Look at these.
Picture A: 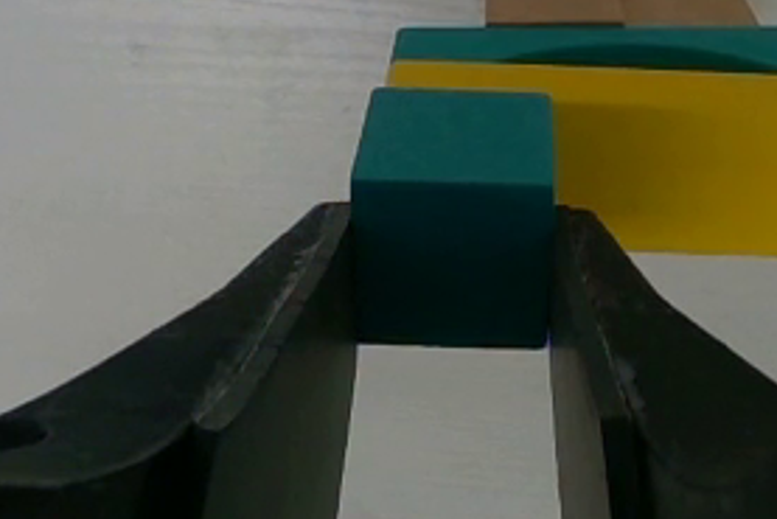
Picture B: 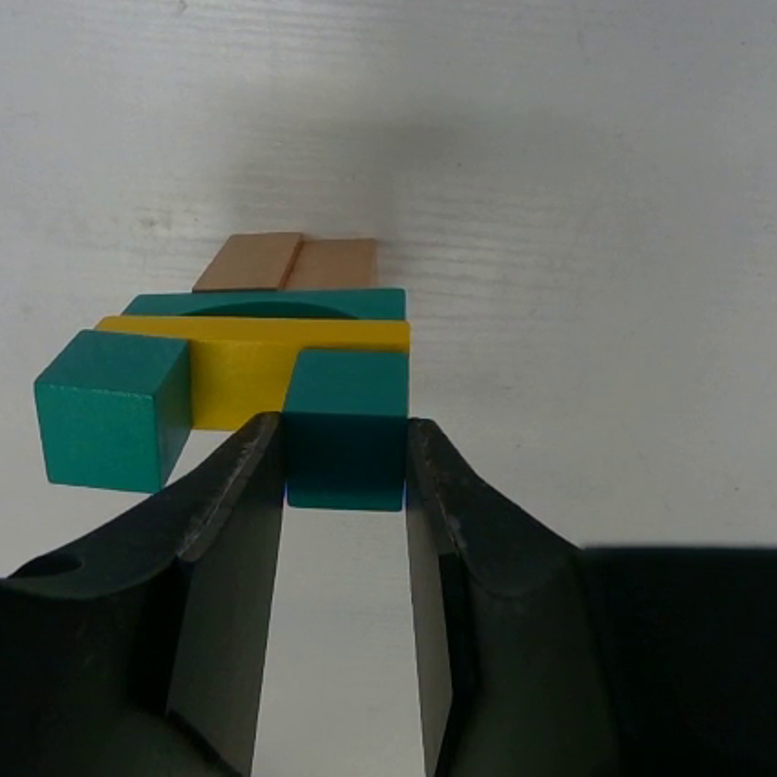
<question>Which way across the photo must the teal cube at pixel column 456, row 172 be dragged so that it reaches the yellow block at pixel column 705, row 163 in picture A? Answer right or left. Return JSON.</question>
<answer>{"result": "right"}</answer>
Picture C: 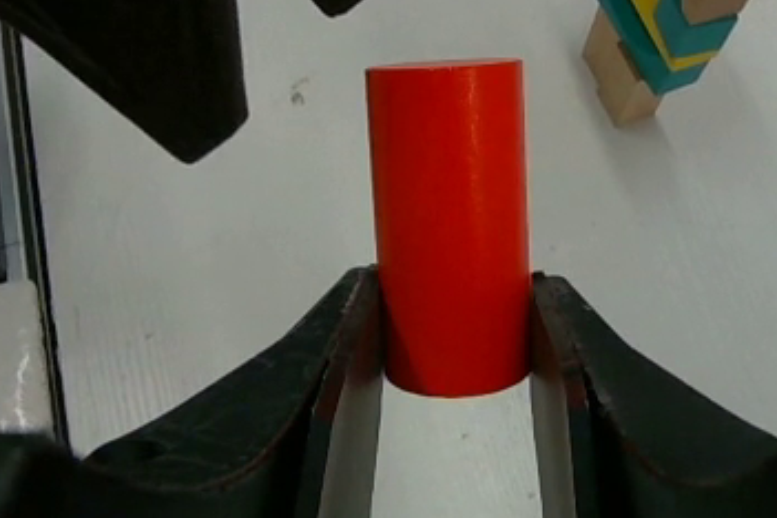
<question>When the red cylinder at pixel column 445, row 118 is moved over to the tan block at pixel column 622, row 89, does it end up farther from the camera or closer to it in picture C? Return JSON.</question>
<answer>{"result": "farther"}</answer>
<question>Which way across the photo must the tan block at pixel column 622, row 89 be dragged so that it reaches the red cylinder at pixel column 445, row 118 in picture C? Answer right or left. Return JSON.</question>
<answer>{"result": "left"}</answer>
